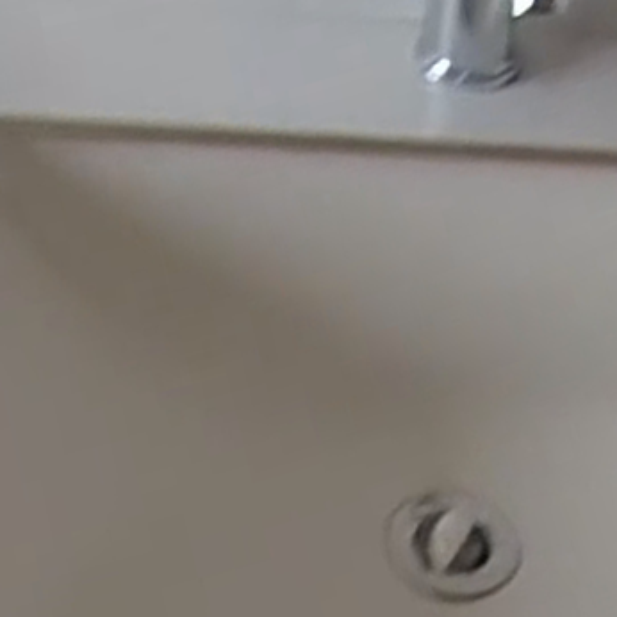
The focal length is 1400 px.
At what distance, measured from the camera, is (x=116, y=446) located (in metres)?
0.585

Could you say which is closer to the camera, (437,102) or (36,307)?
(36,307)

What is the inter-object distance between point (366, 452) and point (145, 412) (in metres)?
0.102

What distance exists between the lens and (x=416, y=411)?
636 mm

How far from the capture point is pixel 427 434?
638 millimetres

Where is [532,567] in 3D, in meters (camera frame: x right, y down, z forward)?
(0.097, 0.113, 0.608)

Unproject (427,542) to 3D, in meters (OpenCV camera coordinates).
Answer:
(0.053, 0.104, 0.624)

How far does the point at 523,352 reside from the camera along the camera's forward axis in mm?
647

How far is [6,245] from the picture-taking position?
560mm

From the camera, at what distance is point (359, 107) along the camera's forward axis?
2.107ft

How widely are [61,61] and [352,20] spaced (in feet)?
0.442

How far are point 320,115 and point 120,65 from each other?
95 millimetres

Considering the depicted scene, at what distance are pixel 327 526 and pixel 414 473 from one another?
4.9 centimetres

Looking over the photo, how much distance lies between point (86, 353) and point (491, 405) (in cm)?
18.9

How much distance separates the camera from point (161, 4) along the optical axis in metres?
0.643

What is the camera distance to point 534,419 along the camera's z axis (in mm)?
650

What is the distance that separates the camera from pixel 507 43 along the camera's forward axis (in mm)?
617

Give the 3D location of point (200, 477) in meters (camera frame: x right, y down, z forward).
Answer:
(-0.045, 0.071, 0.600)

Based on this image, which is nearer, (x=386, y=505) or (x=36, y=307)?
(x=36, y=307)

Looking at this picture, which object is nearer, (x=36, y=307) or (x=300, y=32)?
(x=36, y=307)
